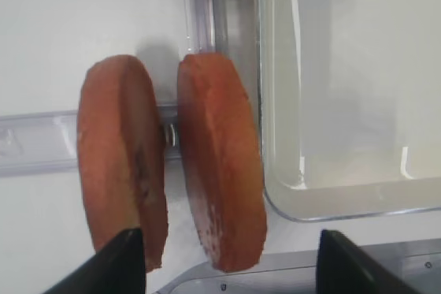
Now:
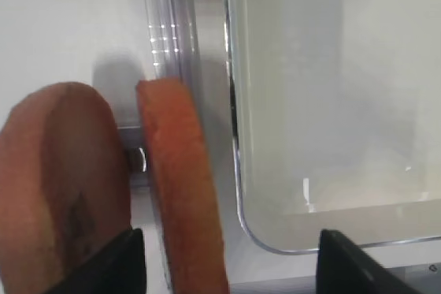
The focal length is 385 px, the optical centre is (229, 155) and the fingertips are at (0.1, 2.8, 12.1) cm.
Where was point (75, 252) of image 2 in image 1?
[140, 190]
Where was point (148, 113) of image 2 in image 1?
[200, 76]
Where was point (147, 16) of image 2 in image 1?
[185, 8]
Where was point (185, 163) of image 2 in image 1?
[233, 113]
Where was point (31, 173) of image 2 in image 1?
[112, 118]
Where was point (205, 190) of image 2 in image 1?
[250, 135]
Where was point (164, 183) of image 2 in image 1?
[216, 130]
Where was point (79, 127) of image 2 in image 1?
[137, 91]
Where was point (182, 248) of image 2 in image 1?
[231, 182]
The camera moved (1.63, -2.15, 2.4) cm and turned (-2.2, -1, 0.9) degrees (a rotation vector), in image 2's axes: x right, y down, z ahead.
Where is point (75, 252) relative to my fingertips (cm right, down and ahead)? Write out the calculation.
In image 1: (140, 190)
Lens distortion: small
With the camera's turn undone = (140, 190) rotated by (2.2, 1, -0.9) degrees = (148, 176)
Disparity in y = 176 - 252 = -76 px
Pixels from centre = 176 - 155 = 21 px
Depth = (focal length * move down - pixels from centre * move ahead) / disparity = (385 * (-2.15) - 21 * 2.4) / (-76) = (-827.75 - 50.4) / (-76) = -878.15 / (-76) = 11.6 cm
Right of the camera = (x - centre x) * depth / focal length = (75 - 229) * 11.6 / 385 = -4.6 cm
Down from the camera = (y - centre y) * depth / focal length = (252 - 155) * 11.6 / 385 = 2.9 cm
Offset = (right, down, depth) - fingertips = (-4.6, 2.9, 11.6) - (0.1, 2.8, 12.1) = (-4.7, 0.1, -0.5) cm
Would the fingertips close on that exact spot? maybe
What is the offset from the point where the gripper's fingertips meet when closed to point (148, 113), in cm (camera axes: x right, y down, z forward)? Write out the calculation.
In image 1: (200, 76)
Lens distortion: small
With the camera's turn undone = (200, 76) rotated by (2.2, 1, -0.9) degrees = (205, 61)
Disparity in x = 205 - 148 = 57 px
Pixels from centre = 205 - 229 = -24 px
Depth = (focal length * move right - pixels from centre * move ahead) / disparity = (385 * 1.63 - (-24) * 2.4) / 57 = (627.55 - (-57.6)) / 57 = 685.15 / 57 = 12.0 cm
Right of the camera = (x - centre x) * depth / focal length = (148 - 229) * 12.0 / 385 = -2.5 cm
Down from the camera = (y - centre y) * depth / focal length = (113 - 155) * 12.0 / 385 = -1.3 cm
Offset = (right, down, depth) - fingertips = (-2.5, -1.3, 12.0) - (0.1, 2.8, 12.1) = (-2.6, -4.1, -0.1) cm
Would the fingertips close on that exact spot? no
